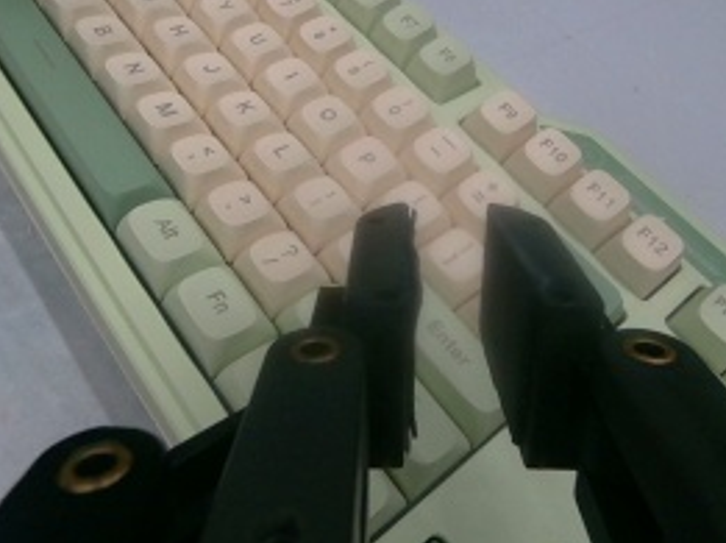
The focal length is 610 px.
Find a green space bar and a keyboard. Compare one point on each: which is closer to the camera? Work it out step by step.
Green space bar: at (104, 157), depth ≈ 15.3 cm
Keyboard: at (221, 96), depth ≈ 17.4 cm
Compare the depths: 15.3 < 17.4
Closer to the camera: green space bar
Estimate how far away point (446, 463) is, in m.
0.128
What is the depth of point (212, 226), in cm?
14.9
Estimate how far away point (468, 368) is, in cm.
13.8
